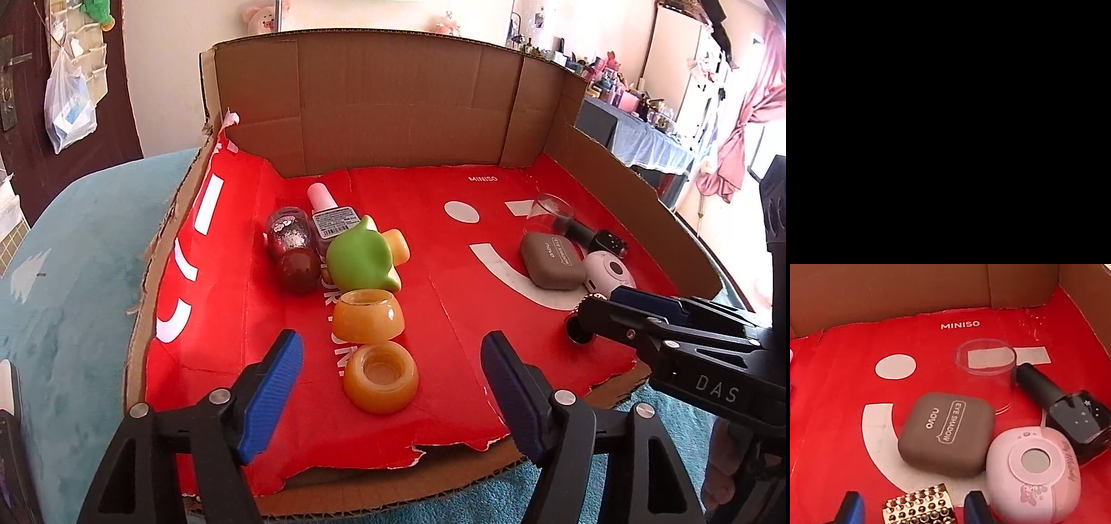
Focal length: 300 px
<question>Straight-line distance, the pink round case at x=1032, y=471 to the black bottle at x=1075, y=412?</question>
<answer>about 4.8 centimetres</answer>
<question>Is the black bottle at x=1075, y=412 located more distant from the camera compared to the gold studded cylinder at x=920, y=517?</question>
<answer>yes</answer>
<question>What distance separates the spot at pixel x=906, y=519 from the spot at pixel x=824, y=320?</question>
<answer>about 24.5 centimetres</answer>
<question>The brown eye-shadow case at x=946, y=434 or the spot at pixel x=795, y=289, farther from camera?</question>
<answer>the spot at pixel x=795, y=289</answer>
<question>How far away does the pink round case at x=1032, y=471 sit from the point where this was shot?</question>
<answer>about 12.6 centimetres</answer>
